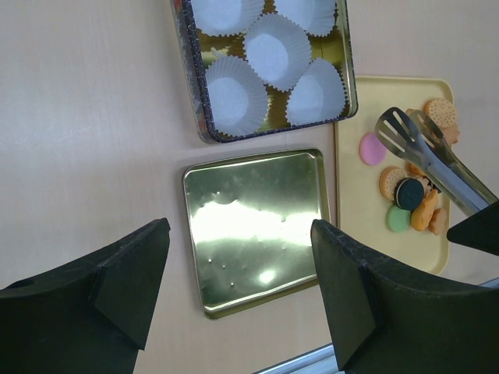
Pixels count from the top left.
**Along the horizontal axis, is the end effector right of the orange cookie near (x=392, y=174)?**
No.

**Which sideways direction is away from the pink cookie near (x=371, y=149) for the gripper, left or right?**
left

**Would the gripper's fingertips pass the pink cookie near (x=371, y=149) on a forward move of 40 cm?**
Yes.

